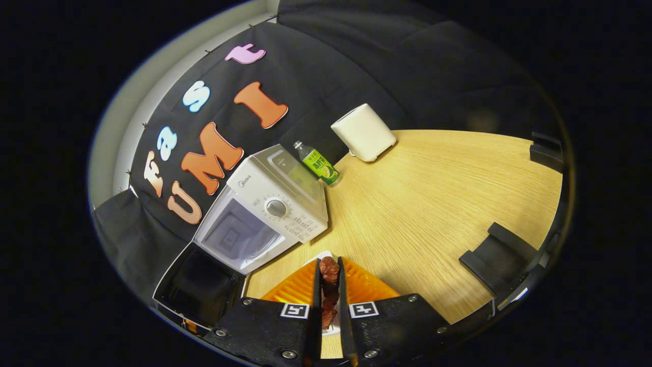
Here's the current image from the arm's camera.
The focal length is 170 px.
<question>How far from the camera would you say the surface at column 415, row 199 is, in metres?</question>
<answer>0.254</answer>
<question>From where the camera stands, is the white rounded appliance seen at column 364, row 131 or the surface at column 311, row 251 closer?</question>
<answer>surface at column 311, row 251</answer>
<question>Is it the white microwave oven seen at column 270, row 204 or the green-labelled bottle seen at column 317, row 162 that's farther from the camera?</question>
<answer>green-labelled bottle</answer>
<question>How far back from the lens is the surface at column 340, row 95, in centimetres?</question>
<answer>63.3</answer>
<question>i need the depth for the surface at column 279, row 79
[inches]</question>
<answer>22.5</answer>
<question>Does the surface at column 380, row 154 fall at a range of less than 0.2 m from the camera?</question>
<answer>No.</answer>
